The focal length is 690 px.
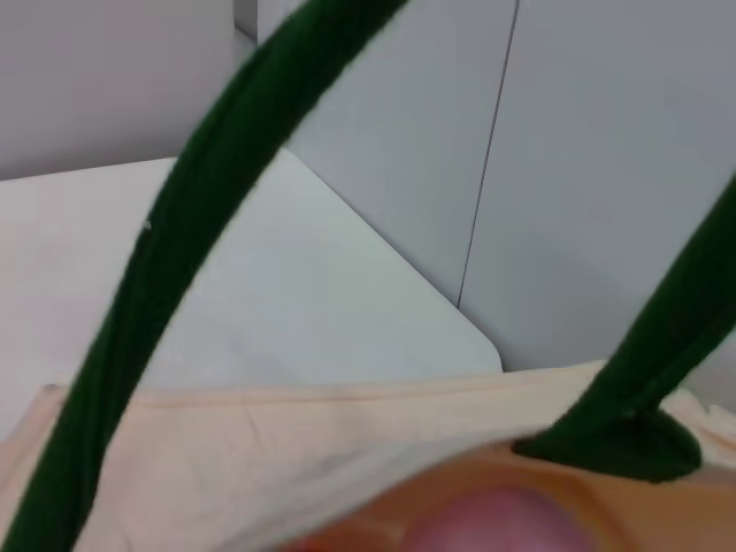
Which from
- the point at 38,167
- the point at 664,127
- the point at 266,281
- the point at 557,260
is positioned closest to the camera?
the point at 664,127

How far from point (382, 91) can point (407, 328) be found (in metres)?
0.196

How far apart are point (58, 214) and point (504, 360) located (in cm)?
38.5

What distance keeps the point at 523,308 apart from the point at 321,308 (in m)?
0.145

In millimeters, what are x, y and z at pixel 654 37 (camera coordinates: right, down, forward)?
(135, -116, 340)

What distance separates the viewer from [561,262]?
42.3 cm

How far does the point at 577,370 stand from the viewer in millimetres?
416

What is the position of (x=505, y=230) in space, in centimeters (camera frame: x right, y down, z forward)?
(8.6, -3.1, 46.1)

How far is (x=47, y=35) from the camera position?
611 millimetres

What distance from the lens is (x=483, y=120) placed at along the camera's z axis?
0.455 meters

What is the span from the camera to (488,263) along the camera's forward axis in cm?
48.5

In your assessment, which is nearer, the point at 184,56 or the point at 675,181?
the point at 675,181

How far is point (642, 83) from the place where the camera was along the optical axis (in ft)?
1.151

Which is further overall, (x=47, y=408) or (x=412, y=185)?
(x=412, y=185)

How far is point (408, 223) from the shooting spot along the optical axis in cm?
56.5

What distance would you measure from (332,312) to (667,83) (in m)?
0.266

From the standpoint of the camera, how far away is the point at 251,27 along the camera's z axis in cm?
75.7
